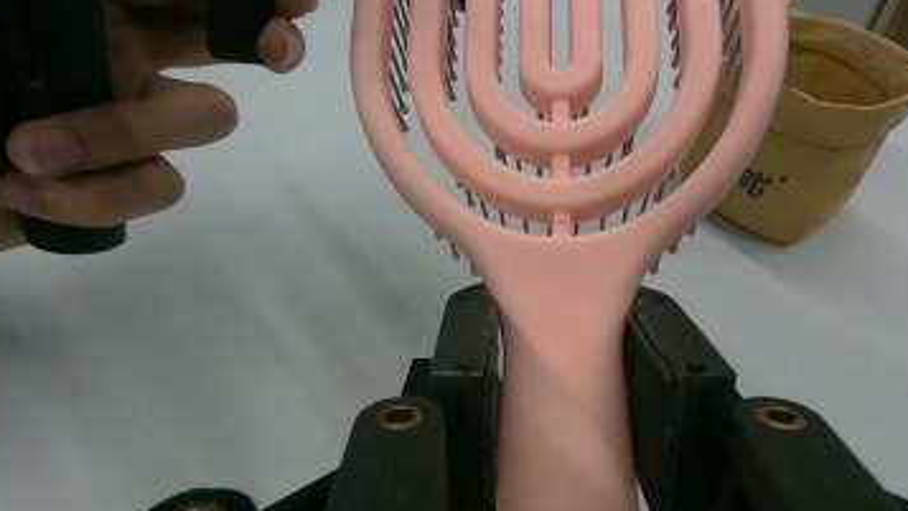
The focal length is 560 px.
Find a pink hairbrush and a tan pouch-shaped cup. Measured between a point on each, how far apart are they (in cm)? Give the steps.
Pink hairbrush: pixel (563, 222), depth ≈ 9.8 cm
Tan pouch-shaped cup: pixel (855, 77), depth ≈ 25.0 cm
Difference across the image ≈ 17.2 cm
Depth difference = 25.0 - 9.8 = 15.2 cm
Straight-line distance = √(difference across the image² + depth difference²) = √(17.2² + 15.2²) = 23.0 cm
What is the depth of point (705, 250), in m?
0.269
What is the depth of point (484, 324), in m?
0.089
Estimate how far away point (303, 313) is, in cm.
25.3
